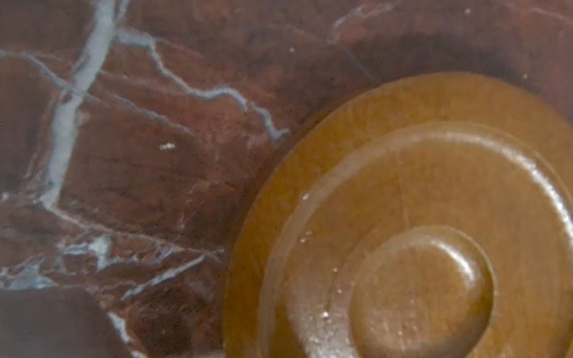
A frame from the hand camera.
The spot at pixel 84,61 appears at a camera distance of 0.080 metres.
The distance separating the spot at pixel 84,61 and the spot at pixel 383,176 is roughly 0.076 metres.
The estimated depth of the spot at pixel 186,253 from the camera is 0.092 metres.
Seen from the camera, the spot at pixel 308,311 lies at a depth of 0.095 metres.
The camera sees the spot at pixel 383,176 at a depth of 0.094 metres.
